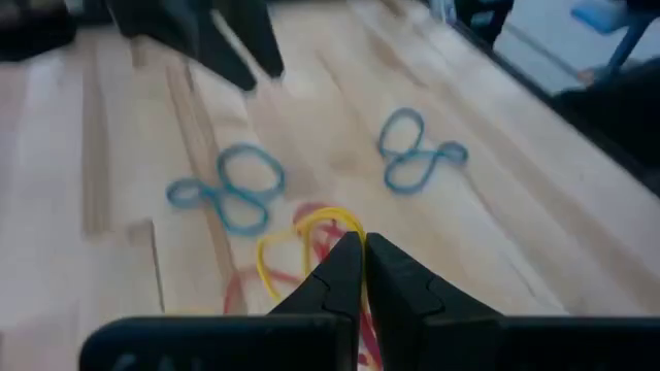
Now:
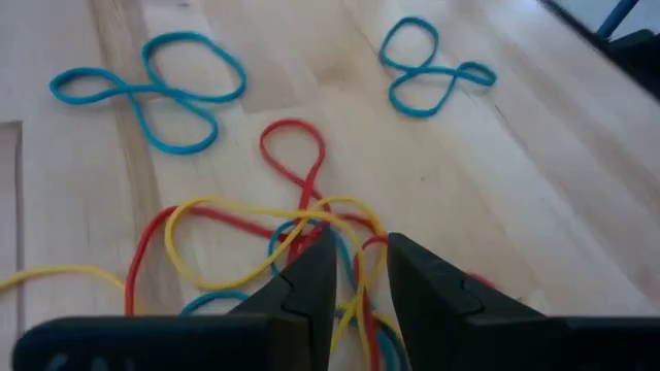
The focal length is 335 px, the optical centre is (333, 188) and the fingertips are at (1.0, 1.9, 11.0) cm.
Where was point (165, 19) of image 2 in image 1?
[229, 136]
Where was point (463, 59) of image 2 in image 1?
[442, 140]
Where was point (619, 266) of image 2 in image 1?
[556, 296]
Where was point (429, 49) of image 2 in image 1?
[416, 136]
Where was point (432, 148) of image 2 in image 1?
[415, 216]
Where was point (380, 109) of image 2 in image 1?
[377, 189]
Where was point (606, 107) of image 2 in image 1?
[561, 167]
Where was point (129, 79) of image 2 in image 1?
[210, 184]
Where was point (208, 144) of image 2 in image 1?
[262, 225]
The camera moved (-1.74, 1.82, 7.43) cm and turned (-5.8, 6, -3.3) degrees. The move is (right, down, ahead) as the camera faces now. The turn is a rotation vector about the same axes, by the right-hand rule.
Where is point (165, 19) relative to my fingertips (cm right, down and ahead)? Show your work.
In image 1: (229, 136)
Lens distortion: small
Without the rotation = (229, 136) rotated by (5.8, -6, 3.3) degrees = (191, 90)
Shift in y = 90 - 19 = 71 px
Pixels from centre = 90 - 188 = -98 px
Depth = (focal length * move down - pixels from centre * move ahead) / shift = (335 * 1.82 - (-98) * 7.43) / 71 = (609.7 - (-728.14)) / 71 = 1337.84 / 71 = 18.8 cm
Right of the camera ~ -9.5 cm
Down from the camera ~ -9.6 cm
From the fingertips = (right, down, depth) - fingertips = (-9.5, -9.6, 18.8) - (1.0, 1.9, 11.0) = (-10.5, -11.5, 7.8) cm
Would the fingertips close on that exact spot? no
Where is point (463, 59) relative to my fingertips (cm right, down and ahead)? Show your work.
In image 1: (442, 140)
Lens distortion: small
Without the rotation = (442, 140) rotated by (5.8, -6, 3.3) degrees = (409, 112)
Shift in x = 409 - 463 = -54 px
Pixels from centre = 409 - 333 = 76 px
Depth = (focal length * move right - pixels from centre * move ahead) / shift = (335 * (-1.74) - 76 * 7.43) / (-54) = (-582.9 - 564.68) / (-54) = -1147.58 / (-54) = 21.3 cm
Right of the camera ~ 8.4 cm
Down from the camera ~ -8.3 cm
From the fingertips = (right, down, depth) - fingertips = (8.4, -8.3, 21.3) - (1.0, 1.9, 11.0) = (7.4, -10.2, 10.3) cm
Would the fingertips close on that exact spot? no
